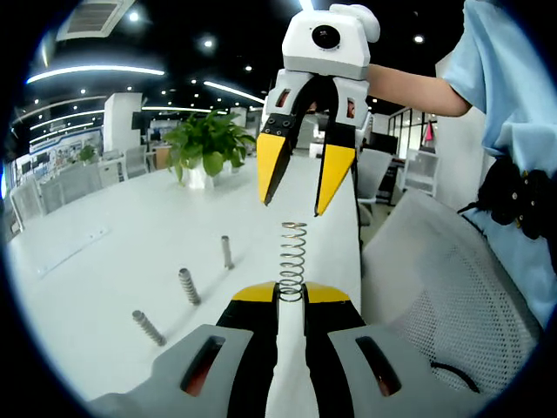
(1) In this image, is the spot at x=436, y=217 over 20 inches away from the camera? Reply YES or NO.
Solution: NO
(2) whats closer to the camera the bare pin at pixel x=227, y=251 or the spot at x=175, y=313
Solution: The spot at x=175, y=313 is closest.
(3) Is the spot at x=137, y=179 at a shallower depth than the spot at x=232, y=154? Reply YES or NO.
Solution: NO
